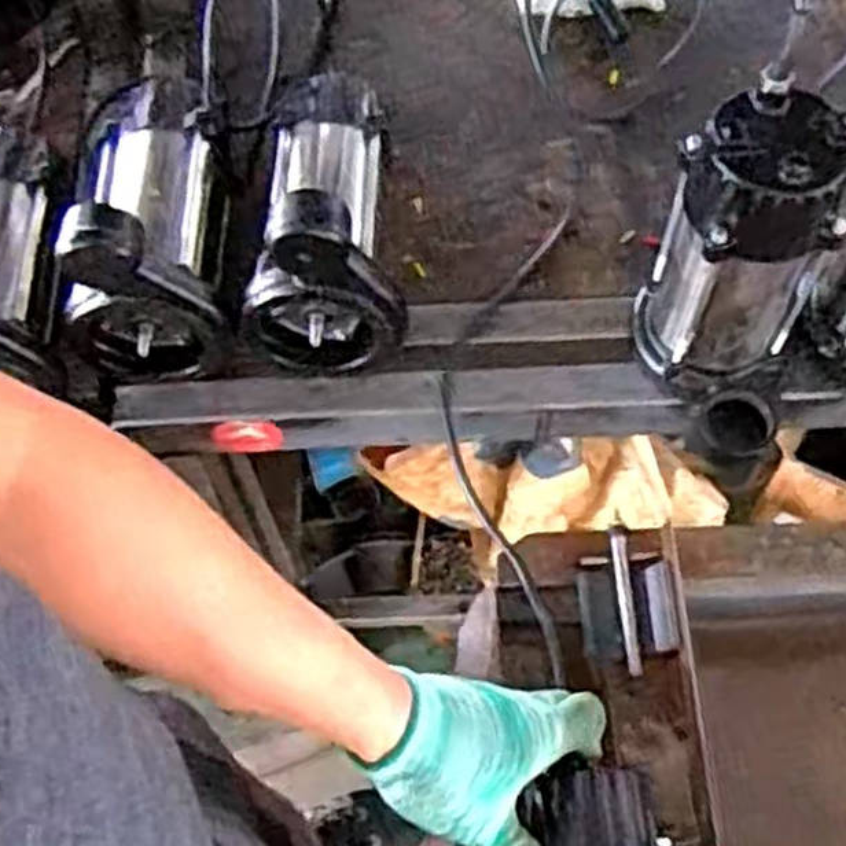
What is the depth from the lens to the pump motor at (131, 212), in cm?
81.3
